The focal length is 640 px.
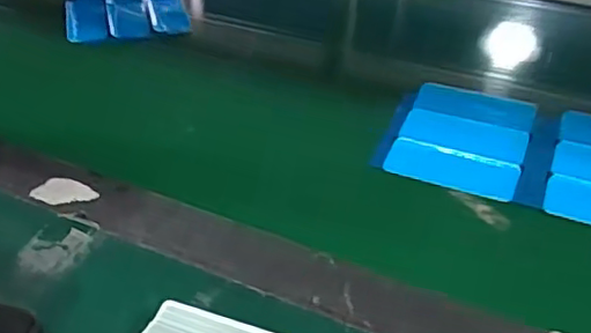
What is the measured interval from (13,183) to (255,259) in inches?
7.10

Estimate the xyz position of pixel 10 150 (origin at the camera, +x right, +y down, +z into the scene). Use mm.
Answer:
(-208, -12, 448)

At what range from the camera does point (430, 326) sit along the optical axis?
0.343m

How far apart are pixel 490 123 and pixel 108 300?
0.308 metres

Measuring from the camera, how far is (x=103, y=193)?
413 millimetres

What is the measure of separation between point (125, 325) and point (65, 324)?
1.32 inches

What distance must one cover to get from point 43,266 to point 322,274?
16.3cm

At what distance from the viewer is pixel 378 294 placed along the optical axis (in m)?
0.357

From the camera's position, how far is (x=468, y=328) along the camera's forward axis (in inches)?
13.55

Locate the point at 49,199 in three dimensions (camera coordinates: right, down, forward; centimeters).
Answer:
(-16.1, 2.1, 40.3)

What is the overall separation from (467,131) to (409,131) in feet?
0.132

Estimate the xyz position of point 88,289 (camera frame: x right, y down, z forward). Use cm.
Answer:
(-11.7, 7.0, 34.8)

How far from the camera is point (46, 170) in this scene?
433mm

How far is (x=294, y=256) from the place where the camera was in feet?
1.231

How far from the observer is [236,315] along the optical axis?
0.336 meters

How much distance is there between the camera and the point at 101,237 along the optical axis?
1.245 ft

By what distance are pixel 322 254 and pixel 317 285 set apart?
0.083ft

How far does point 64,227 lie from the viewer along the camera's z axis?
0.385 meters
